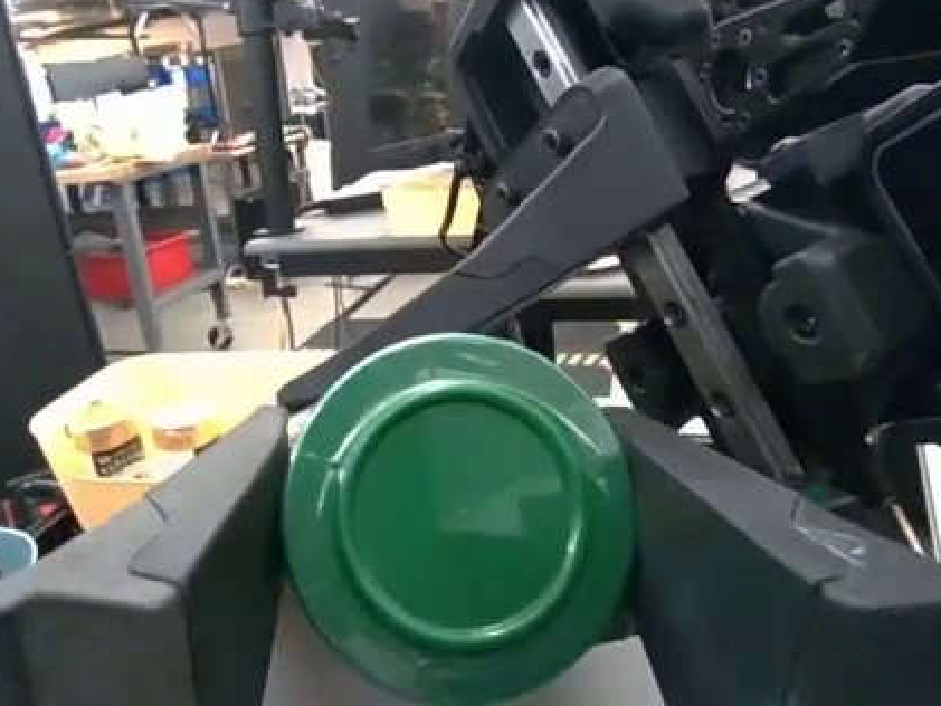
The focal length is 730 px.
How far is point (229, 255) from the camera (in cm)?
399.0
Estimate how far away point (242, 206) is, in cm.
412.7
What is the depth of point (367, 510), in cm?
8.9
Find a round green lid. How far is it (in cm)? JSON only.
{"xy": [457, 488], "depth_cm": 9.0}
